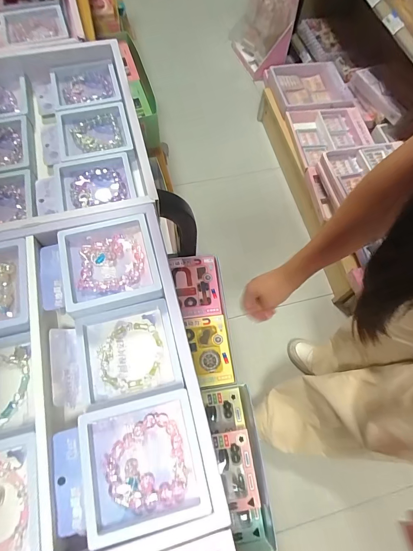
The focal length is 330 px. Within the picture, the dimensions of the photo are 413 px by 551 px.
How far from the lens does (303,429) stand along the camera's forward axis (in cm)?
81.4

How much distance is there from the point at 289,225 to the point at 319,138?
0.391 metres

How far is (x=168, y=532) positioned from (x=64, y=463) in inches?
3.73

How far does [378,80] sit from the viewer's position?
1174mm

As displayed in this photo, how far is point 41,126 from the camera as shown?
431mm

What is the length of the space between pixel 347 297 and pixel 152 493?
94.7 centimetres

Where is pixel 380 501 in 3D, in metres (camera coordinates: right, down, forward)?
(0.467, 0.607, 0.874)

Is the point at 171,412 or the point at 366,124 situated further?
the point at 366,124

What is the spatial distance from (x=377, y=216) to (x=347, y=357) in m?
0.486

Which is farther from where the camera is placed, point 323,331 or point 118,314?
point 323,331

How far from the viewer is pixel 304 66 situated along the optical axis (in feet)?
4.223

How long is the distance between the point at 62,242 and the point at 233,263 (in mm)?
1150

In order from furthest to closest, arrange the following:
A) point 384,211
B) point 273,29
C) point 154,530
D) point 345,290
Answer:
point 273,29 > point 345,290 > point 384,211 > point 154,530

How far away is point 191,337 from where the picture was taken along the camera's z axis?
53.9 cm

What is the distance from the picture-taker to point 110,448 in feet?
0.861

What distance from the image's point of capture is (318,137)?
46.61 inches

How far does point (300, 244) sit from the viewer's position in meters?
1.492

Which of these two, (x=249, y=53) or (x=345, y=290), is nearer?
(x=345, y=290)

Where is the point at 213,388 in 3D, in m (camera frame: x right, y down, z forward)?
(0.011, 0.179, 0.517)

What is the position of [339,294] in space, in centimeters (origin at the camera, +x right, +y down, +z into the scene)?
(42.9, 6.2, 105.3)

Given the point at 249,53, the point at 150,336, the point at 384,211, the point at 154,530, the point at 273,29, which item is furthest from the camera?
the point at 249,53

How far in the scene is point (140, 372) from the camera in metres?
0.307

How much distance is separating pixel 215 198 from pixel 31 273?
1.042m
